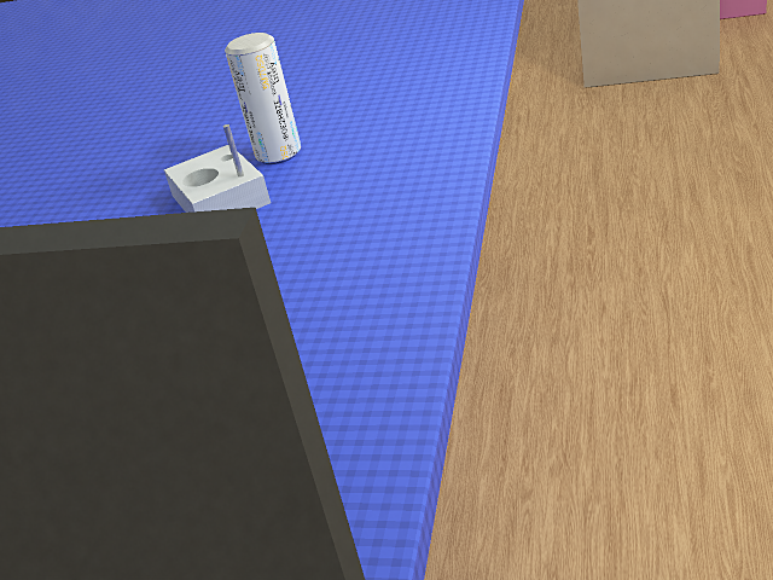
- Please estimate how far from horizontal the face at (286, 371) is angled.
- Roughly 89°.
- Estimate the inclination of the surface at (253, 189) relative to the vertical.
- Roughly 0°.
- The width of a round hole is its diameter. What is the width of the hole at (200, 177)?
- Roughly 3.9 cm.
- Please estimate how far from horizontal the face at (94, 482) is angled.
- Roughly 90°.
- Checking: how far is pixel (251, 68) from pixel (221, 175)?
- Roughly 11.7 cm.
